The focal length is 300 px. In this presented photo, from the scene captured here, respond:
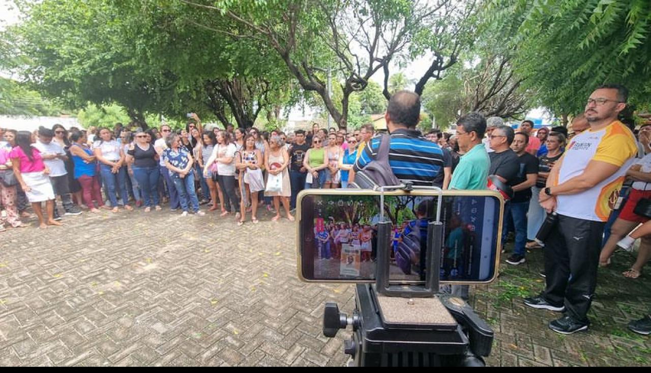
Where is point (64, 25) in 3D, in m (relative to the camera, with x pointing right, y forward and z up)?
(-11.36, 13.21, 6.99)

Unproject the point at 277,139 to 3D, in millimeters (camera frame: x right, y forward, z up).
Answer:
(-1059, 6691, 1042)

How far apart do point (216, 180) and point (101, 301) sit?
403 centimetres

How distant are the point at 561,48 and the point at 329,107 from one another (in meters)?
9.53

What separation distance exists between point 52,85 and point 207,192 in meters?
12.5

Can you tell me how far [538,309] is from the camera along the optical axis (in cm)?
346

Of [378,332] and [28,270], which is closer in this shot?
[378,332]

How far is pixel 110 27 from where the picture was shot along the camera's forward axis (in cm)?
1121

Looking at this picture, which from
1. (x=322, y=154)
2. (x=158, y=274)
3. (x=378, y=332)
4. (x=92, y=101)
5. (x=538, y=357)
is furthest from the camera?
(x=92, y=101)

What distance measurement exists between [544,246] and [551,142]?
2.67 meters

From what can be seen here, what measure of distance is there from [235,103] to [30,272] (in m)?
14.3

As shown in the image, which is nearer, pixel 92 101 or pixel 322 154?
pixel 322 154

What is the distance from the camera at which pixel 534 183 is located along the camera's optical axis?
4516mm

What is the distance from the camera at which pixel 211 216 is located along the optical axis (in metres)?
7.34

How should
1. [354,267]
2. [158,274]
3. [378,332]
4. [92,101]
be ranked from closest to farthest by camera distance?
[378,332] → [354,267] → [158,274] → [92,101]

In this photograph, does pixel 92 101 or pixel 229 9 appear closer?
pixel 229 9

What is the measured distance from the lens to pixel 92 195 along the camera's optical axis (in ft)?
27.1

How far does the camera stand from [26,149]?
612 cm

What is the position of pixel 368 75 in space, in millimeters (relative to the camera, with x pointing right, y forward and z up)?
(1839, 13000, 4745)

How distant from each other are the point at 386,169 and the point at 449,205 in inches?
21.2

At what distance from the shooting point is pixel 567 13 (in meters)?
2.73

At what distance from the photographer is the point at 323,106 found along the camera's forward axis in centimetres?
3159

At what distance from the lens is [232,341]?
3.00m
